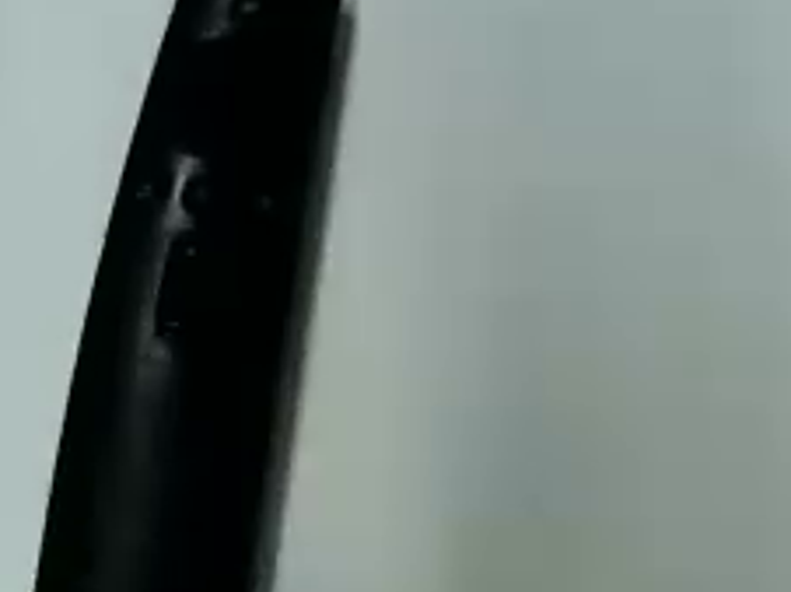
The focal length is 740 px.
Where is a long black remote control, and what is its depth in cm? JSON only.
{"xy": [166, 467], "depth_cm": 12.5}
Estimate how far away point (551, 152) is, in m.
0.160
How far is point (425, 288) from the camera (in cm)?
15.0
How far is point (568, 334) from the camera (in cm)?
14.7
